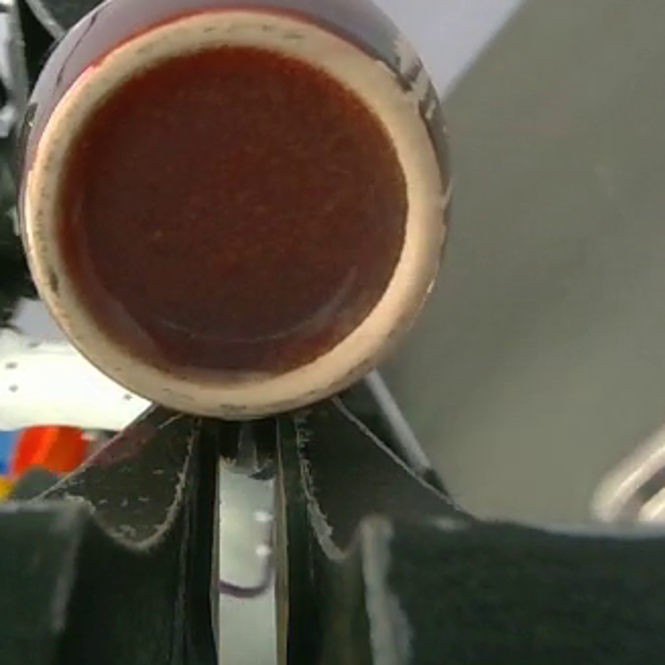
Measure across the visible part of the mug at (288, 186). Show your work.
Physical span ≈ 4.3 cm
Edges: (23, 170), (447, 197)
Span in pixels = √((447 − 23)² + (197 − 170)²) = 425 px
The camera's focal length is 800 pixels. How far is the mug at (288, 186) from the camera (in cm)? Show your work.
Depth = focal length × physical span / span in pixels = 800 × 4.3 / 425 = 8.1 cm
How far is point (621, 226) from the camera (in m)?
0.503
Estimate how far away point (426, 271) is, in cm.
8.4
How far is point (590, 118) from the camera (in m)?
0.572
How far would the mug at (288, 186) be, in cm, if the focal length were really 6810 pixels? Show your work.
Depth = focal length × physical span / span in pixels = 6810 × 4.3 / 425 = 68.9 cm
